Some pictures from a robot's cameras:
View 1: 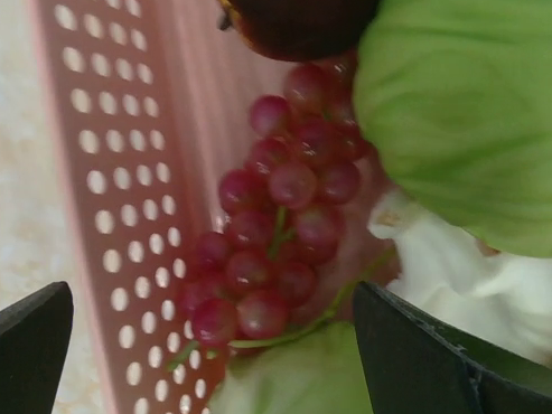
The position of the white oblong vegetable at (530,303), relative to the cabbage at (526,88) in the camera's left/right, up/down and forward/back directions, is 3.3 cm to the right, 5.7 cm down and 5.0 cm forward.
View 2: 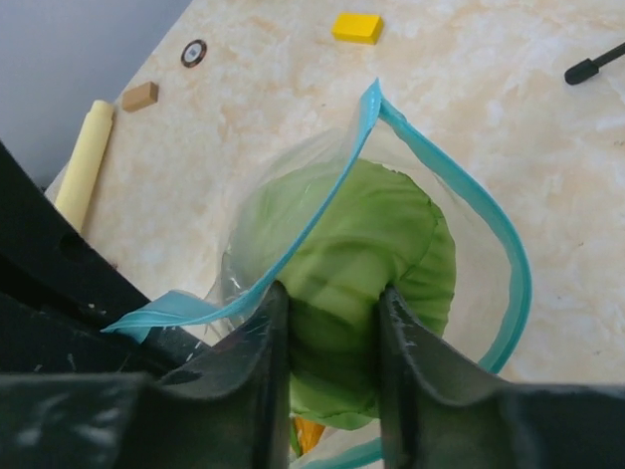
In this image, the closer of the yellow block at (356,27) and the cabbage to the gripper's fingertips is the cabbage.
